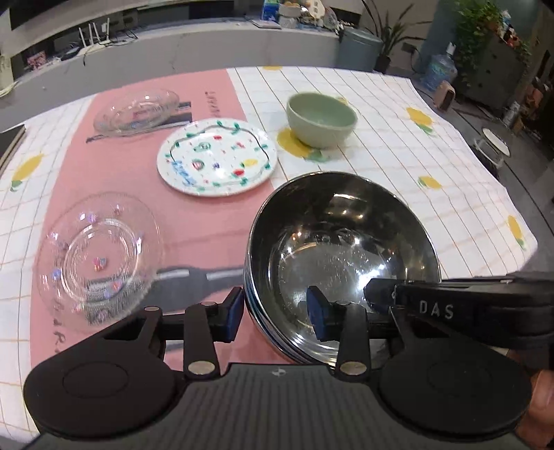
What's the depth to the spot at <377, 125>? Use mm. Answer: 427
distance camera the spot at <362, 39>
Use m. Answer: 1.134
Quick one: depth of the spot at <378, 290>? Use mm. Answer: 140
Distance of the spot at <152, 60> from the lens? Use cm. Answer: 107.7
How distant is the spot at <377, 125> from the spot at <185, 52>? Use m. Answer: 1.268
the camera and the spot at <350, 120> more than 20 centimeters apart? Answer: yes
